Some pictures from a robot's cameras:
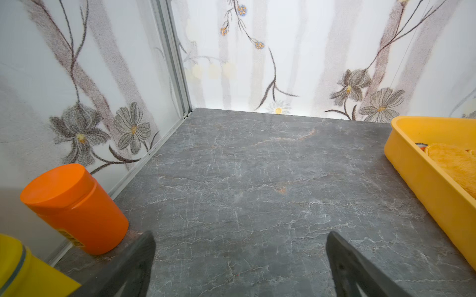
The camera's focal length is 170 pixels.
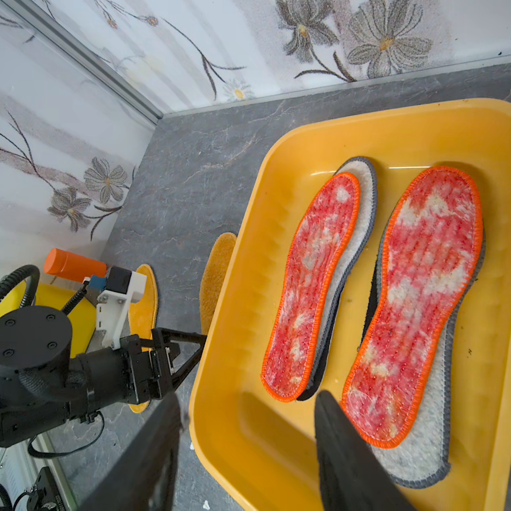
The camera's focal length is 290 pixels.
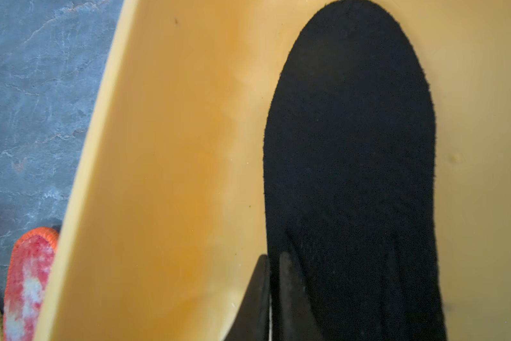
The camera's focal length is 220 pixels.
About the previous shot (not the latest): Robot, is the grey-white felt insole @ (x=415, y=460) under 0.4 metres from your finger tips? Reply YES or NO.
YES.
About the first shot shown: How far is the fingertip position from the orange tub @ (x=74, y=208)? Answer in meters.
0.192 metres.
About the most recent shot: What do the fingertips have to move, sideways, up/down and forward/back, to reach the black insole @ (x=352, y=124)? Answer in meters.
Right: 0.038 metres, then up: 0.049 metres, then forward: 0.036 metres.
